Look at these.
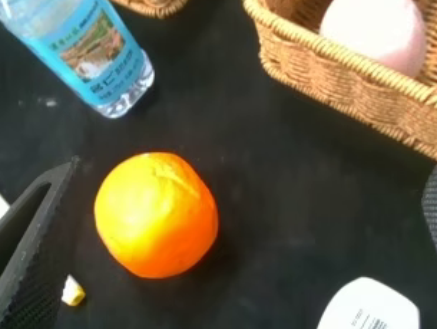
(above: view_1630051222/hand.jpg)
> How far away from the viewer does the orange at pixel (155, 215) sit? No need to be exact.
It's roughly 25 cm from the lens.
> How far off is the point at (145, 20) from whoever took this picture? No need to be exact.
Depth: 40 cm.
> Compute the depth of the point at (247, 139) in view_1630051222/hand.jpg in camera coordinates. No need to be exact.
Its depth is about 33 cm.
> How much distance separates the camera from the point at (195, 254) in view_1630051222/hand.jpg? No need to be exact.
I'd estimate 27 cm.
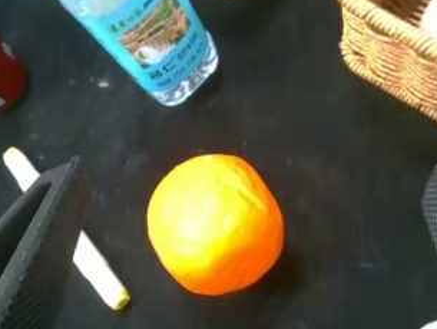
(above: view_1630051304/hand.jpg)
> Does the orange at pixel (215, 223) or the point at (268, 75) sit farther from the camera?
The point at (268, 75) sits farther back.
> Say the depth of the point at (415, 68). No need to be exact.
About 25 cm.
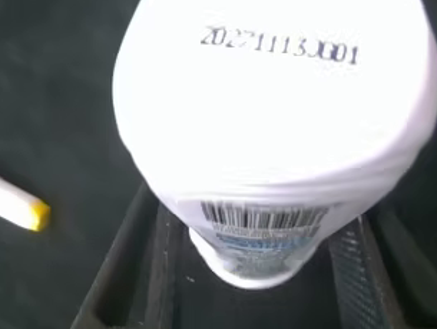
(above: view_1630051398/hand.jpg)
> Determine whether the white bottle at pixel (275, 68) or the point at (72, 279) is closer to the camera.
The white bottle at pixel (275, 68), by the look of it.
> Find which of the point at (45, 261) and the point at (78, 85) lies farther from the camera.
The point at (45, 261) is the more distant one.
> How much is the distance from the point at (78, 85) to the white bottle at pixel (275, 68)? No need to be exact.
I get 14 cm.
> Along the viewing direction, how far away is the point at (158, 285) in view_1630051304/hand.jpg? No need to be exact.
Close to 30 cm.
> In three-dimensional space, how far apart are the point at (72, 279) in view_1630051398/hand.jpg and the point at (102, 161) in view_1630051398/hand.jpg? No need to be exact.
Straight line: 8 cm.
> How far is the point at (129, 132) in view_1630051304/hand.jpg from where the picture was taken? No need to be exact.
Roughly 34 cm from the viewpoint.
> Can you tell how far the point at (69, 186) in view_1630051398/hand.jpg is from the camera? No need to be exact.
I'd estimate 21 cm.
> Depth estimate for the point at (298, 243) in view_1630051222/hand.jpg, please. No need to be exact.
It's roughly 30 cm from the lens.
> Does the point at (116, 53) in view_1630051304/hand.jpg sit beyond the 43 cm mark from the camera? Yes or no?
no
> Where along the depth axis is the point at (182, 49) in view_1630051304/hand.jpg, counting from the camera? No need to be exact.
Maybe 29 cm.
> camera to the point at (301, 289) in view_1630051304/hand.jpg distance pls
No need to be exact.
Estimated at 27 cm.
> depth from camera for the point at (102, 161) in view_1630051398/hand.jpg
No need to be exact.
The camera is 20 cm from the point at (102, 161) in view_1630051398/hand.jpg.
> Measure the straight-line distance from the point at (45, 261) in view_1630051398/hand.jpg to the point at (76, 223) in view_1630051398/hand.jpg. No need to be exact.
Looks like 4 cm.
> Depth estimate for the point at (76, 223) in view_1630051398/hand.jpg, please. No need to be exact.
Roughly 22 cm.
